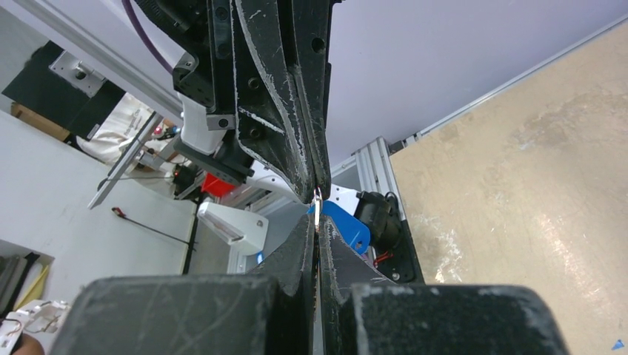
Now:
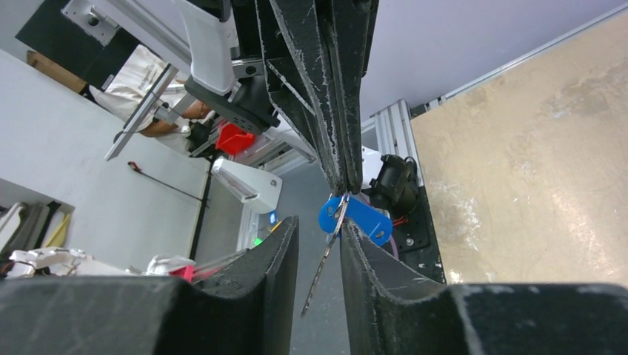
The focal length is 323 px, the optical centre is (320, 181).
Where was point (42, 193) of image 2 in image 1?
[20, 245]
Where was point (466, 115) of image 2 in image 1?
[440, 150]
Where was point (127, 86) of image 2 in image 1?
[112, 131]
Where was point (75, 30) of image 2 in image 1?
[62, 84]
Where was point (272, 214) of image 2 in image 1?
[259, 255]
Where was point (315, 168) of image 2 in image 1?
[299, 208]
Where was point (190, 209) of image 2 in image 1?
[177, 253]
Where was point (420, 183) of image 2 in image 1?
[402, 217]
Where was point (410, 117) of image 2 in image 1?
[389, 154]
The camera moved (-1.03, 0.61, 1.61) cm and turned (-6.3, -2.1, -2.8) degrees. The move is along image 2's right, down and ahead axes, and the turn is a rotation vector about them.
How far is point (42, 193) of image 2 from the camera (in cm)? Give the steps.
Same point in image 1: (20, 245)
Lens distortion: small
With the camera's turn undone = (20, 245) rotated by (6.3, 2.1, 2.8) degrees = (43, 194)
Shift in x = 43 - 42 = 1 px, too small to triangulate
Estimated depth ≈ 206.2 cm
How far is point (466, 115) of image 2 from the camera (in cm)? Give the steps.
Same point in image 1: (440, 150)
Lens distortion: small
With the camera's turn undone = (440, 150) rotated by (6.3, 2.1, 2.8) degrees = (458, 119)
Shift in x = 458 - 466 = -8 px, too small to triangulate
Estimated depth ≈ 67.7 cm
